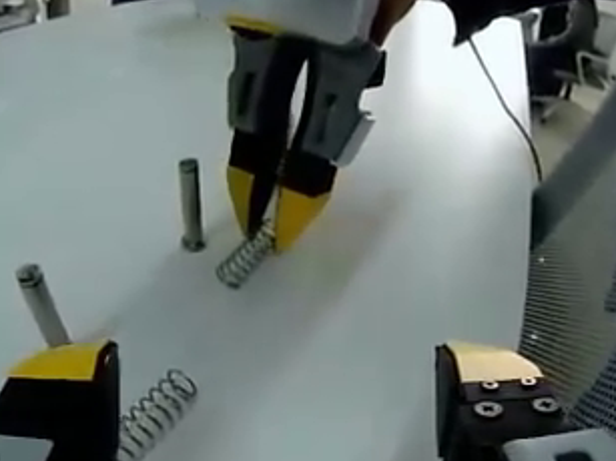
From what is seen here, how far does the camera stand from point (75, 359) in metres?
0.093

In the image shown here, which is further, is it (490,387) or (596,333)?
(596,333)

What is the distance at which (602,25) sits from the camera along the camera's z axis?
222.5 centimetres

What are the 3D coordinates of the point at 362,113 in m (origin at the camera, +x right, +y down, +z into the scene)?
(0.028, -0.058, 0.206)

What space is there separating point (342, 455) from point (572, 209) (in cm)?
26.3

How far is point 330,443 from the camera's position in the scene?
0.553 feet

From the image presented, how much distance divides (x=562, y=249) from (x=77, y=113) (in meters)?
0.496

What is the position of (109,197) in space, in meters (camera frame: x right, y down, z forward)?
(-0.149, -0.022, 0.293)

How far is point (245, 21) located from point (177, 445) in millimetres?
178

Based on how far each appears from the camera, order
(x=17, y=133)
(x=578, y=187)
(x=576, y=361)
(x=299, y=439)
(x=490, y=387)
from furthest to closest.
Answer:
(x=17, y=133) > (x=578, y=187) > (x=576, y=361) > (x=299, y=439) > (x=490, y=387)

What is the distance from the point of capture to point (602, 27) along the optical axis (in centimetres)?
223.8

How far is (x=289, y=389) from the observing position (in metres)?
0.190

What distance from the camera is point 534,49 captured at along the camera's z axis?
241.5cm

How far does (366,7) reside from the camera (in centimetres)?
16.4

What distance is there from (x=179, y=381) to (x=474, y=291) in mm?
181

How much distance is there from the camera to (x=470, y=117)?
1.664ft

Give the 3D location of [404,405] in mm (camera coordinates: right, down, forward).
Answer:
(47, 85, 187)

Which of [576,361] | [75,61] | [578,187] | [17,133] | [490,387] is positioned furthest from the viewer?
[75,61]

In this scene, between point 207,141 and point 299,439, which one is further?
point 207,141

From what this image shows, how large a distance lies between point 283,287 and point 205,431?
0.100m

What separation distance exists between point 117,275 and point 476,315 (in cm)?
21.4

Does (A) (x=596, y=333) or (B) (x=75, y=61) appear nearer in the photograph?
(A) (x=596, y=333)

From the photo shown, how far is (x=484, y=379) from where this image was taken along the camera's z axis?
9.0 centimetres
